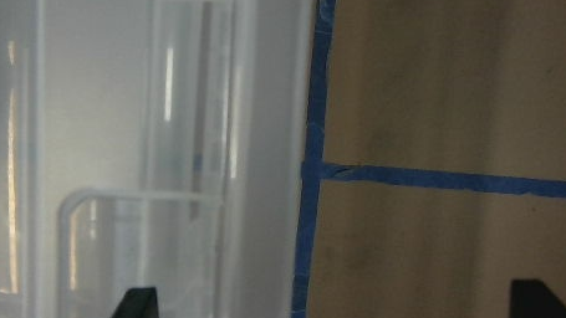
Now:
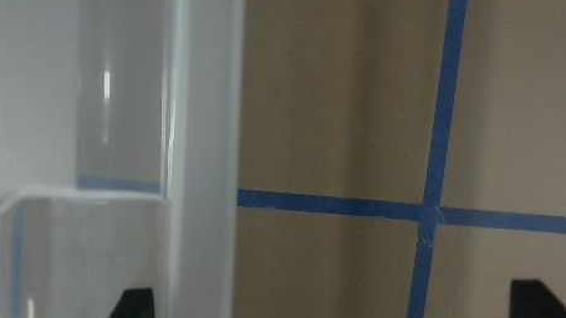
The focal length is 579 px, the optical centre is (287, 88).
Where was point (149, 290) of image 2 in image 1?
on the gripper
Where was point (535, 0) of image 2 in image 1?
out of view
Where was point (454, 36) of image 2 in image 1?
out of view
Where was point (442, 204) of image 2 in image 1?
out of view
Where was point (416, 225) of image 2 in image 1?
out of view
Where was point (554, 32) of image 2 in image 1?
out of view
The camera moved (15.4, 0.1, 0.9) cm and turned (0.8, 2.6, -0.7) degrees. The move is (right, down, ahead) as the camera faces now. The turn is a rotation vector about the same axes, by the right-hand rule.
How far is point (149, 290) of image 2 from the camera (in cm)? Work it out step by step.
Match in image 1: it moves with the camera, so can't triangulate
Depth by eye: about 14.3 cm
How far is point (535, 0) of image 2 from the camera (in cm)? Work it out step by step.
Match in image 1: out of view, so can't triangulate
Depth by eye: about 31.2 cm
